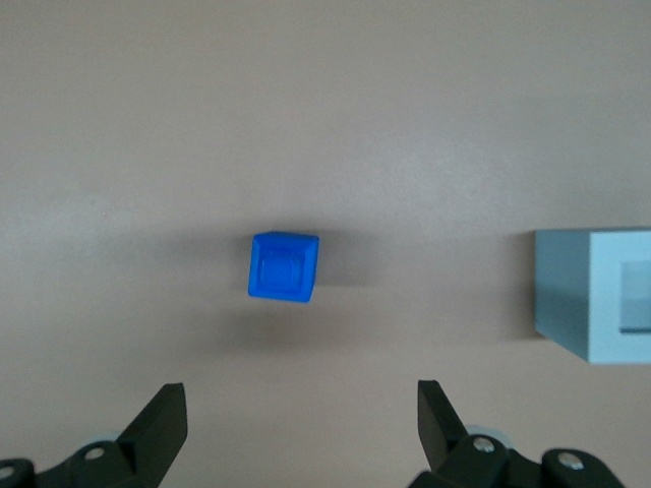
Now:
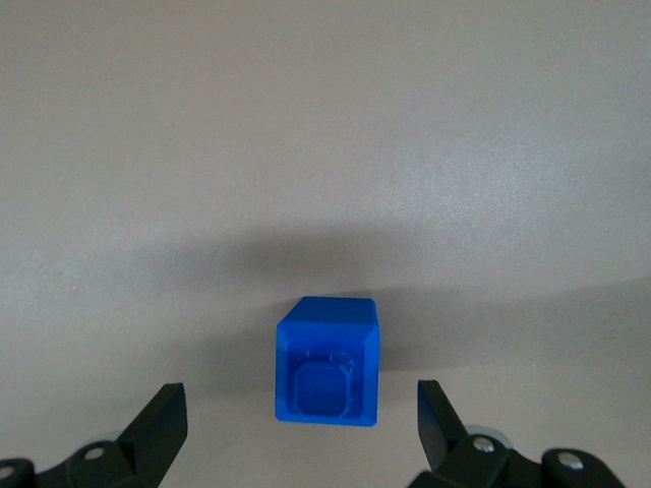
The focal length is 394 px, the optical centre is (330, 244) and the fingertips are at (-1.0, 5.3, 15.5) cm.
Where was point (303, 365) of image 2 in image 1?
[267, 257]
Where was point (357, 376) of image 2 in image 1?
[299, 269]
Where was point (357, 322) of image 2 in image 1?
[303, 239]
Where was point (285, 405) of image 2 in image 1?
[255, 284]
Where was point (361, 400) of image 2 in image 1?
[301, 283]
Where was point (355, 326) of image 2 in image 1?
[301, 241]
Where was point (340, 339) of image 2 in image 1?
[291, 246]
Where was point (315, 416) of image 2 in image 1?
[273, 292]
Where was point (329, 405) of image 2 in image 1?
[281, 284]
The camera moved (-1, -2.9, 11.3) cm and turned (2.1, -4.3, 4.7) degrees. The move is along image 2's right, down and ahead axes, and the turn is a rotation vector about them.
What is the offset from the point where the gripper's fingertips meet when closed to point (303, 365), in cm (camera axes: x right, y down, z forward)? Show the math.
Match in image 1: (267, 257)
Lens distortion: small
Corrected for the turn = (267, 257) rotated by (-2.1, 4.3, -4.7) degrees = (299, 275)
Shift in y = 275 - 365 = -90 px
Pixels from centre = 275 - 244 = 31 px
Depth = (focal length · move down - pixels from centre · move ahead) / shift = (394 · (-2.9) - 31 · 11.3) / (-90) = (-1142.6 - 350.3) / (-90) = -1492.9 / (-90) = 16.6 cm
Right of the camera = (x - centre x) · depth / focal length = (303 - 330) · 16.6 / 394 = -1.1 cm
Down from the camera = (y - centre y) · depth / focal length = (365 - 244) · 16.6 / 394 = 5.1 cm
From the fingertips = (right, down, depth) - fingertips = (-1.1, 5.1, 16.6) - (-1.0, 5.3, 15.5) = (-0.1, -0.2, 1.1) cm
Between the fingers? maybe
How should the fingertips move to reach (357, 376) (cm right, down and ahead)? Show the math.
Match in image 1: (299, 269)
Lens distortion: small
Corrected for the turn = (299, 269) rotated by (-2.1, 4.3, -4.7) degrees = (331, 285)
Shift in y = 285 - 376 = -91 px
Pixels from centre = 285 - 244 = 41 px
Depth = (focal length · move down - pixels from centre · move ahead) / shift = (394 · (-2.9) - 41 · 11.3) / (-91) = (-1142.6 - 463.3) / (-91) = -1605.9 / (-91) = 17.6 cm
Right of the camera = (x - centre x) · depth / focal length = (357 - 330) · 17.6 / 394 = 1.2 cm
Down from the camera = (y - centre y) · depth / focal length = (376 - 244) · 17.6 / 394 = 5.9 cm
From the fingertips = (right, down, depth) - fingertips = (1.2, 5.9, 17.6) - (-1.0, 5.3, 15.5) = (2.2, 0.6, 2.1) cm
Between the fingers? no
